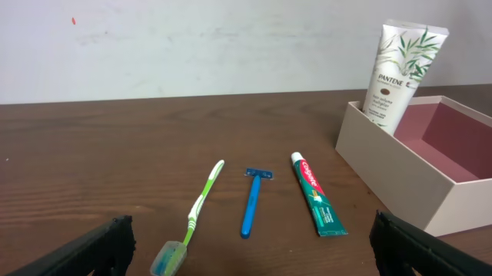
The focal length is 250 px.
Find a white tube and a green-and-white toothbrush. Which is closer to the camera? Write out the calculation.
White tube: pixel (410, 42), depth ≈ 29.3 cm
Green-and-white toothbrush: pixel (171, 255), depth ≈ 24.7 cm
Depths: 24.7 < 29.3
Closer: green-and-white toothbrush
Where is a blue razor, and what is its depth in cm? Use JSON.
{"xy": [258, 173], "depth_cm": 36.5}
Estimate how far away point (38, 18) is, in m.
0.462
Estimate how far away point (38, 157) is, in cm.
38.9
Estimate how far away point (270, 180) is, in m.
0.364
